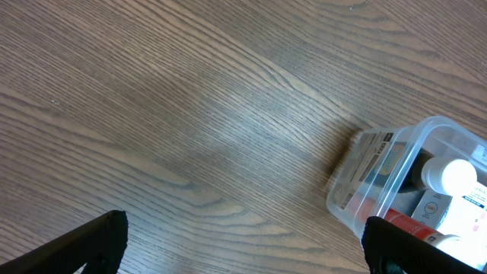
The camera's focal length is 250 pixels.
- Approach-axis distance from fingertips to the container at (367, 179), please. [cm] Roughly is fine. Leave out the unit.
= 12
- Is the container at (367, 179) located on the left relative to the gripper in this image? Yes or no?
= no
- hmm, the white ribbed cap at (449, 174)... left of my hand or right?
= right
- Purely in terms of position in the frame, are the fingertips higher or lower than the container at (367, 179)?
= lower
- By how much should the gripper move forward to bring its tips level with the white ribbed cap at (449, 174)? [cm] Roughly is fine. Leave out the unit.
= 8
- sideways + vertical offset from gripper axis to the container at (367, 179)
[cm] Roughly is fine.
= right: 12 / down: 6
